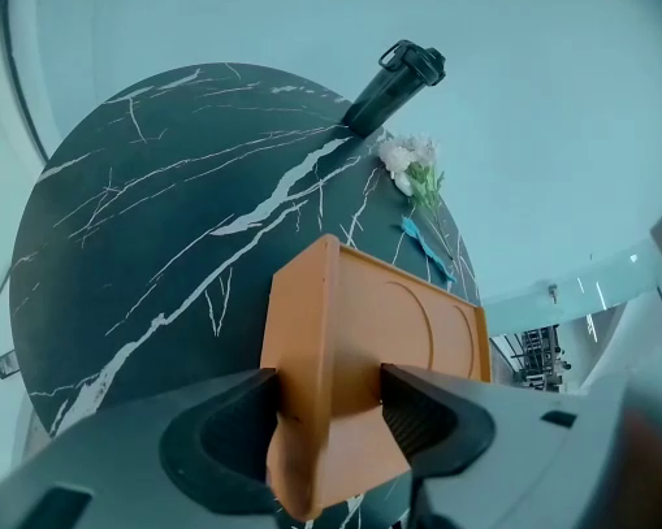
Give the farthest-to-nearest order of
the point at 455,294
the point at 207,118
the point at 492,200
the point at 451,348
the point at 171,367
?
the point at 492,200
the point at 455,294
the point at 207,118
the point at 451,348
the point at 171,367

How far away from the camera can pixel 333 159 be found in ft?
0.90

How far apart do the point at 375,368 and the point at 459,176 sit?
1.20 m

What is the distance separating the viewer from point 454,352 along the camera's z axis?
134mm

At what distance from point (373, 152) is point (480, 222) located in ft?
3.69

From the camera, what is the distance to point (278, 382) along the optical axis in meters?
0.09

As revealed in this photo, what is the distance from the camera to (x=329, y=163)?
0.27 m

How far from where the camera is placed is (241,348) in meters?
0.12

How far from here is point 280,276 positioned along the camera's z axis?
140 millimetres

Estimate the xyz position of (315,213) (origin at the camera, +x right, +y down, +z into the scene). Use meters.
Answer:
(-0.017, -0.056, 0.212)

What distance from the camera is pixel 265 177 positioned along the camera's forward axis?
0.19 m

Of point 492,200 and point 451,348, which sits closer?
point 451,348

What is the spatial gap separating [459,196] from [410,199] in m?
0.91

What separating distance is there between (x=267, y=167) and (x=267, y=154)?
22 millimetres

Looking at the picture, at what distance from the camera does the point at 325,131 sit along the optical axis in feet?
0.96

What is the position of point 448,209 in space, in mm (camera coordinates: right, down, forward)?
(361, -170, 549)

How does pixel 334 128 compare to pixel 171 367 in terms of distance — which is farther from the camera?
pixel 334 128

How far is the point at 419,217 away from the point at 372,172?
136mm

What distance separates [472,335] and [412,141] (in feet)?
1.10

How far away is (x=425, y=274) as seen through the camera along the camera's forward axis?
31.2cm

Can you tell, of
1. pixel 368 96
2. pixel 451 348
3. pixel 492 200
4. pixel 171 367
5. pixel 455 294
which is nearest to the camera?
pixel 171 367

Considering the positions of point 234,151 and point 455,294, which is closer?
point 234,151

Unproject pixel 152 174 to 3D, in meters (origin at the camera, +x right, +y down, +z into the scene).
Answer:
(-0.149, -0.077, 0.122)
